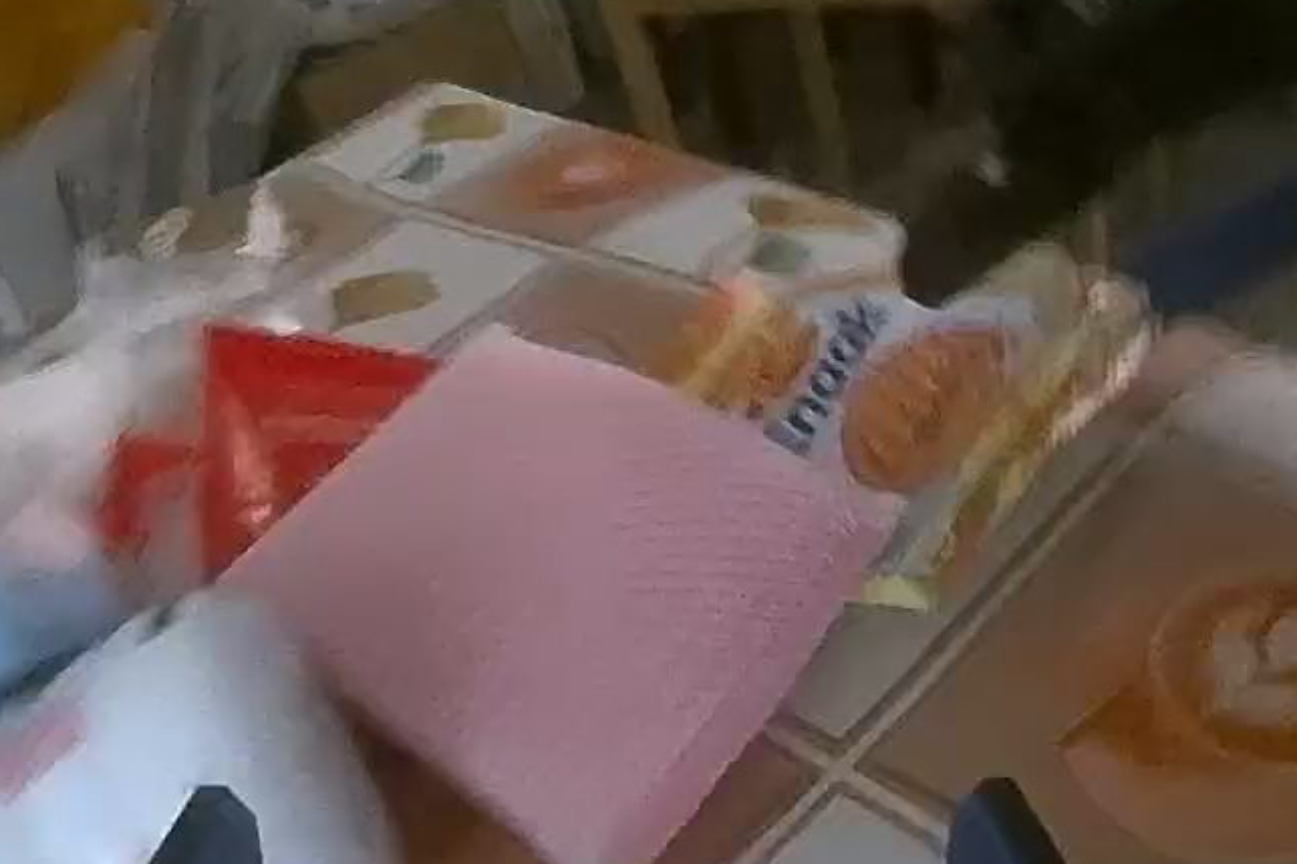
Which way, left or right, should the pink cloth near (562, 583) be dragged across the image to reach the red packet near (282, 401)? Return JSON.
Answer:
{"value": "left"}
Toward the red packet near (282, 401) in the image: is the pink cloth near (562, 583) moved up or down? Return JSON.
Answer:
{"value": "up"}
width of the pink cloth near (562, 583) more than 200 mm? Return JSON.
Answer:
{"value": false}
